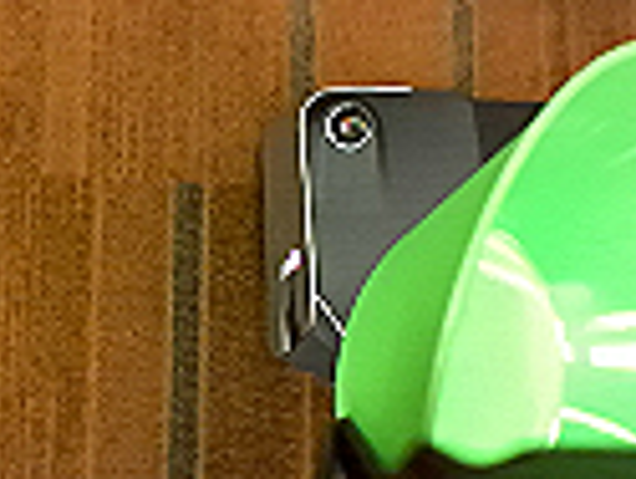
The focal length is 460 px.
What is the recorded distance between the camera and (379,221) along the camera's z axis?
0.56 meters

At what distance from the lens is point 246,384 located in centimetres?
77.0

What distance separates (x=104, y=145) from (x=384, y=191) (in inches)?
18.51

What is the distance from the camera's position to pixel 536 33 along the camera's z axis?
39.14 inches

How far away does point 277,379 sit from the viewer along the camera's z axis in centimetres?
78.5

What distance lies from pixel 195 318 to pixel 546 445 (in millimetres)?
638

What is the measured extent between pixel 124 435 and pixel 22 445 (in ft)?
0.49

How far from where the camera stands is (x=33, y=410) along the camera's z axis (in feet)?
2.21

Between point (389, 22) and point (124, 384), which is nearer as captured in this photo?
point (124, 384)

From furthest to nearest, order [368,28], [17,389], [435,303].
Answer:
[368,28] > [17,389] > [435,303]

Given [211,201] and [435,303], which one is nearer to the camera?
[435,303]

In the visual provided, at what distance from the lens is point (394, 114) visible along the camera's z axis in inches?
23.20

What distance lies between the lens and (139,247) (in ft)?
2.41

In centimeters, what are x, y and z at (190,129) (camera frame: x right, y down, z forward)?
(-21.7, -18.7, 77.1)

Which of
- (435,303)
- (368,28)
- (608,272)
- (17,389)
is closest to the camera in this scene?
(435,303)

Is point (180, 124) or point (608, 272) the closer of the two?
point (608, 272)

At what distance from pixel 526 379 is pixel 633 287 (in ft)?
0.17

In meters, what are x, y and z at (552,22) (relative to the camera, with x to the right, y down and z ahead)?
(0.481, -0.449, 1.007)

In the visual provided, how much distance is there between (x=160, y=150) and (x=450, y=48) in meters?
0.59

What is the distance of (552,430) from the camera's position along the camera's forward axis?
0.19 meters

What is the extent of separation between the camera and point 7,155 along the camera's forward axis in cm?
68.9

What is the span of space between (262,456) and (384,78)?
71.0 cm

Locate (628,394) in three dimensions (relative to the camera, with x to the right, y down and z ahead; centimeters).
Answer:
(11.9, 6.0, 19.1)
